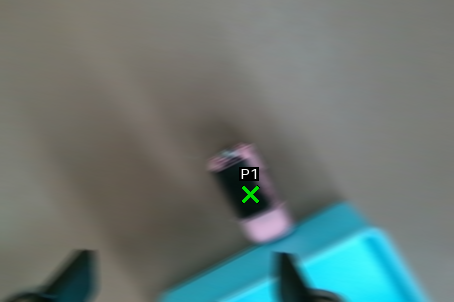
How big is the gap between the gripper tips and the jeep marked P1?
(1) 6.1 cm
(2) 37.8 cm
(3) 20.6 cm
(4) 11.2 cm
3

